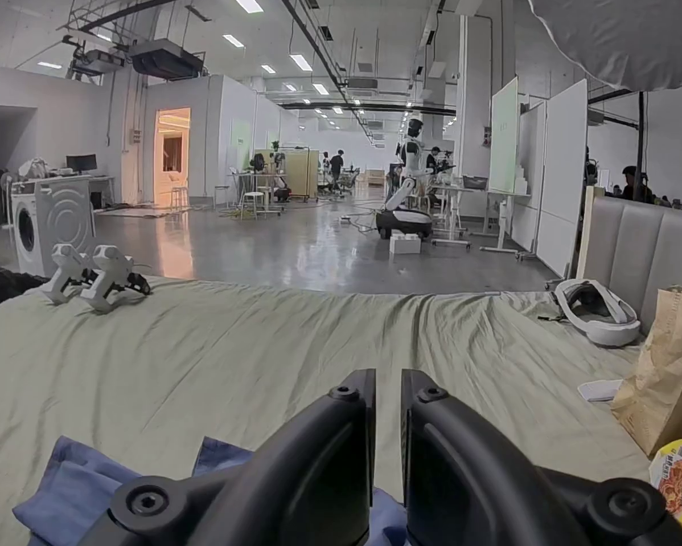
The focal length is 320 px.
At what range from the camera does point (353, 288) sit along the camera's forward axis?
2.596 metres

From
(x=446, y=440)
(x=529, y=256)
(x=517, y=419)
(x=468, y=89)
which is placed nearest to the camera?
(x=446, y=440)

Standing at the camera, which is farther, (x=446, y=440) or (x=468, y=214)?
(x=468, y=214)

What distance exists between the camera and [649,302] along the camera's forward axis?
570mm

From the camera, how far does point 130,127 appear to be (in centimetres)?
596.9

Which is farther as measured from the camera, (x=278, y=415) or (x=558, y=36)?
(x=558, y=36)

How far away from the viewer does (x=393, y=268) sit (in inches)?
119.23

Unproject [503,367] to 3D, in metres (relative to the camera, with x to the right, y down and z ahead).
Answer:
(0.324, 0.201, 0.589)

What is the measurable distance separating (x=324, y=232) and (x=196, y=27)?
5.588 metres

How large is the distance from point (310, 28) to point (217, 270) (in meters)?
5.955

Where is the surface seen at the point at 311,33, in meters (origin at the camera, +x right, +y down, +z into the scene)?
(-0.829, -5.217, 5.858)

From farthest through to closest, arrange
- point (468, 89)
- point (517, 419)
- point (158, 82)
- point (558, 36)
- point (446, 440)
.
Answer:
point (158, 82) → point (468, 89) → point (558, 36) → point (517, 419) → point (446, 440)

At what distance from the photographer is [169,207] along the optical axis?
21.278ft

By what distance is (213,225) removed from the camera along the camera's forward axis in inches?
194.53

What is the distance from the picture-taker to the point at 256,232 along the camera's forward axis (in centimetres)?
458.6

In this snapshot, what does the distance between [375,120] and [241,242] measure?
14.355 ft

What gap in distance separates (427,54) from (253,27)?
3955 mm

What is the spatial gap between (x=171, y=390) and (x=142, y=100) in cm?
832.6

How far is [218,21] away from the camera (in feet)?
17.671

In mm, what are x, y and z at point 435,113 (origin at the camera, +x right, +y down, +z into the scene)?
(1993, -3474, 6261)

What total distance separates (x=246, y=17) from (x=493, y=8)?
5111mm

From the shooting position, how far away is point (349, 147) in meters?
6.709

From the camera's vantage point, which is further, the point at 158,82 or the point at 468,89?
the point at 158,82
